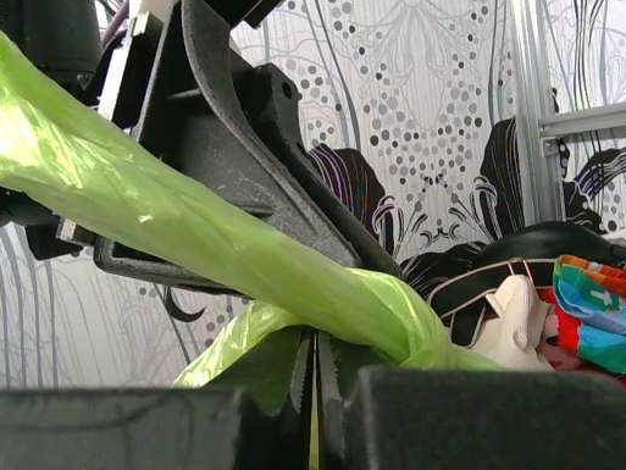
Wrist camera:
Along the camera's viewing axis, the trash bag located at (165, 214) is 98mm out.
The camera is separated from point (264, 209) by 140mm.
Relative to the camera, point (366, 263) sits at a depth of 133mm.
